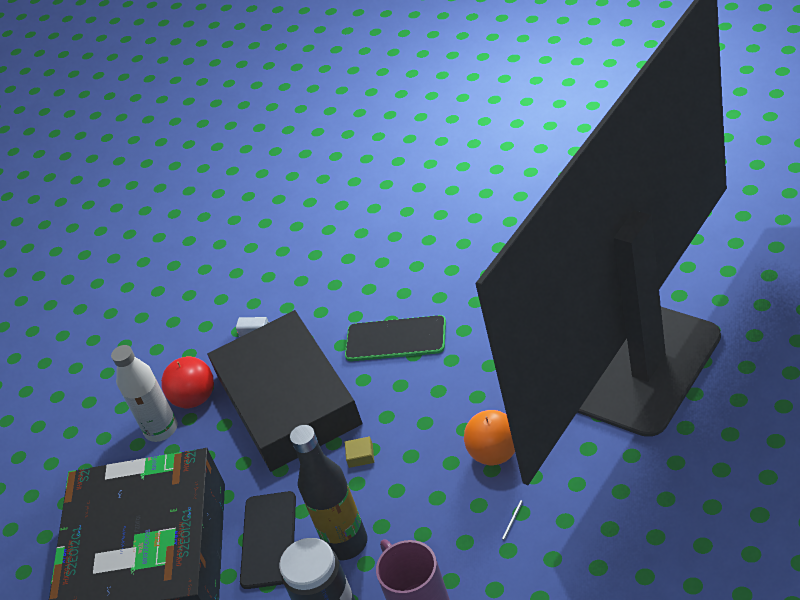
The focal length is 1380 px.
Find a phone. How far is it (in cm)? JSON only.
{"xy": [396, 338], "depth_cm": 207.6}
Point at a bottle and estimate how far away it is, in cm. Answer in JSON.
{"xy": [143, 395], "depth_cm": 197.1}
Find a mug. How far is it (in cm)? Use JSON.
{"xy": [409, 572], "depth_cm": 175.3}
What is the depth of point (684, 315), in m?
1.988
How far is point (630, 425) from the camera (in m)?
1.872
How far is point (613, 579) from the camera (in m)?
1.724
